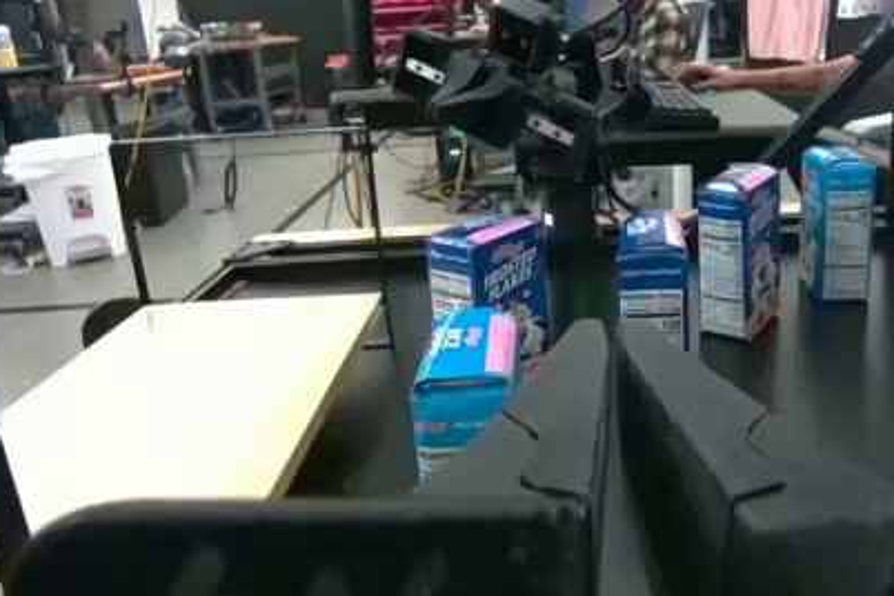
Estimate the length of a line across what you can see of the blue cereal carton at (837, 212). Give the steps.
True span ~ 13.0 cm
Endpoints: (834, 301), (840, 148)
Apparent span = sqrt((840 - 834)**2 + (301 - 148)**2) = 153 px
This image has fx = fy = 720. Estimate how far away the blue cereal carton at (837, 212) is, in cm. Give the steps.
Depth = focal length * true span / apparent span = 720 * 13.0 / 153 = 61.2 cm
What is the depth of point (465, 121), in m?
0.570
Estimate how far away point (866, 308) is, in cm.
60.4
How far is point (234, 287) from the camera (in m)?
0.740
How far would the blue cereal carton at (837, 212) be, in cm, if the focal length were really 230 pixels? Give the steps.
Depth = focal length * true span / apparent span = 230 * 13.0 / 153 = 19.5 cm
